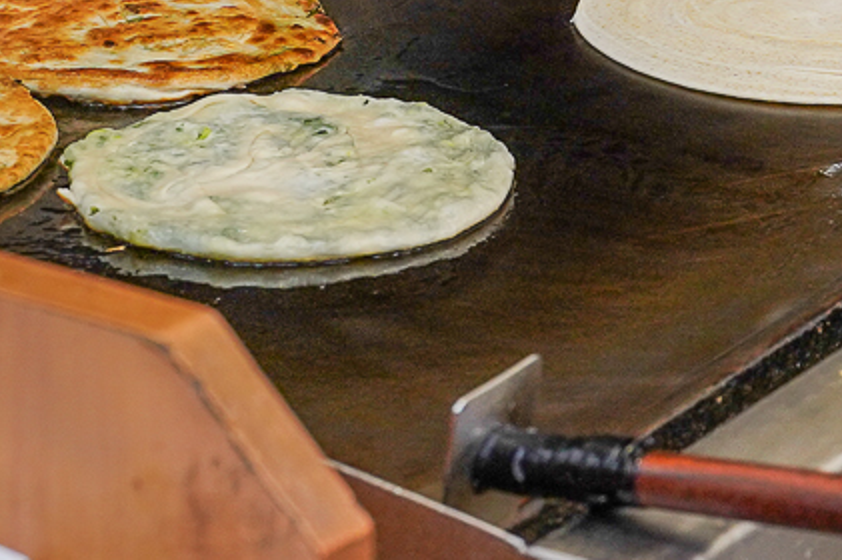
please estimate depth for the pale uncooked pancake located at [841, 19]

~1.7 m.

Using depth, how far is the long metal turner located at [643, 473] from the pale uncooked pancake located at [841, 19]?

~0.5 m.

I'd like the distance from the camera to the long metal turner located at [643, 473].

~1.2 m.

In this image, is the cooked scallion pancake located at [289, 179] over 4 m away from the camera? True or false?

False.

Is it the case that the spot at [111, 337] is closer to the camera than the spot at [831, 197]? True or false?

True.

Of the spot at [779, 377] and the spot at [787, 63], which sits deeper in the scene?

The spot at [787, 63].

